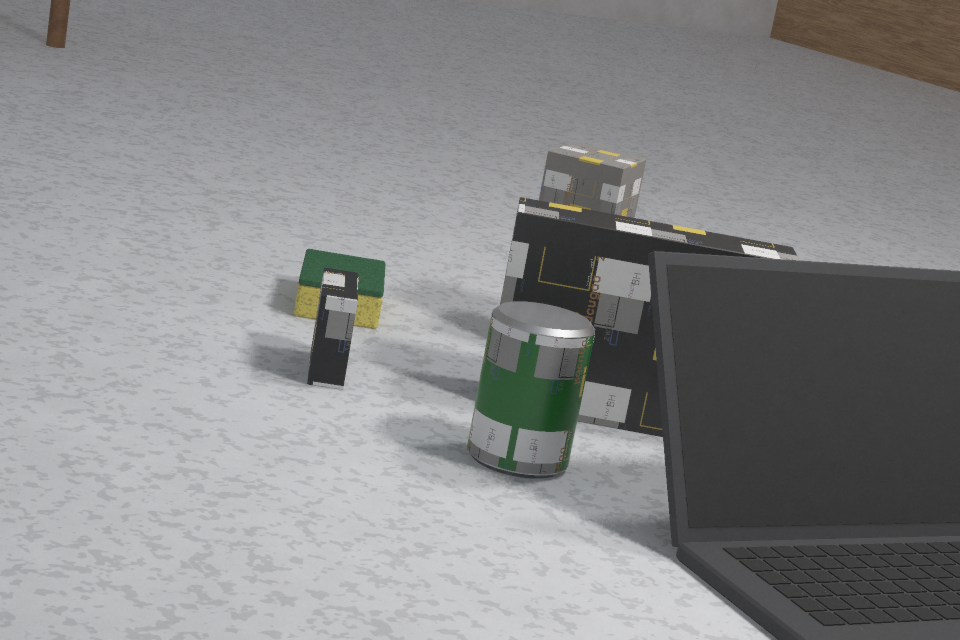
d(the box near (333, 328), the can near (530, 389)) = 0.6 ft
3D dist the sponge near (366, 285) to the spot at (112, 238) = 0.9 ft
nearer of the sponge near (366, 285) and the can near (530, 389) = The can
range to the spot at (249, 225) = 6.1 ft
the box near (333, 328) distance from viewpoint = 4.6 ft
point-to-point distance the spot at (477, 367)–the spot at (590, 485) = 0.8 ft
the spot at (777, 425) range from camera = 4.1 ft
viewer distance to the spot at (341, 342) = 4.6 ft
